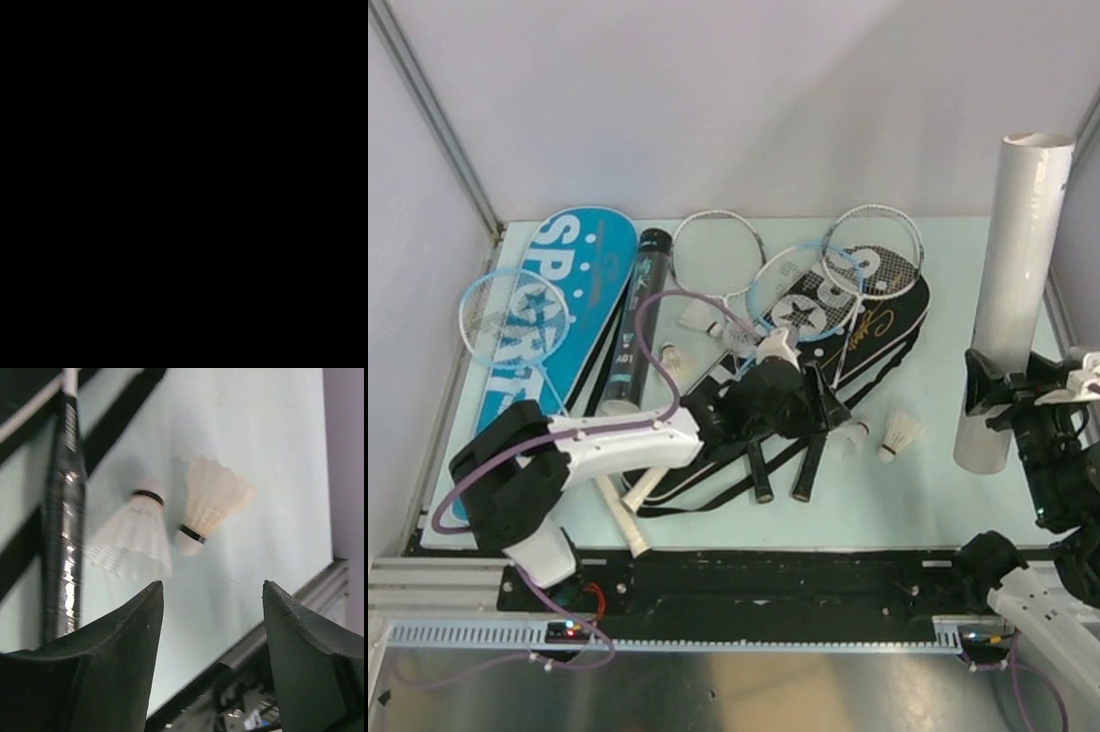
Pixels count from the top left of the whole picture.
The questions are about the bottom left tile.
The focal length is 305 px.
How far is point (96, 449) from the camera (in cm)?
21.8
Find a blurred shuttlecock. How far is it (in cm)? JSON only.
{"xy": [132, 533], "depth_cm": 22.3}
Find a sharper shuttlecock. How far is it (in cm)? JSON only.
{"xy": [210, 506], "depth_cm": 26.4}
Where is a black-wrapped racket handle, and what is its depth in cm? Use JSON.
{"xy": [64, 521], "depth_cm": 18.7}
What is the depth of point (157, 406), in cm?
25.6
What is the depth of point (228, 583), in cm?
34.7
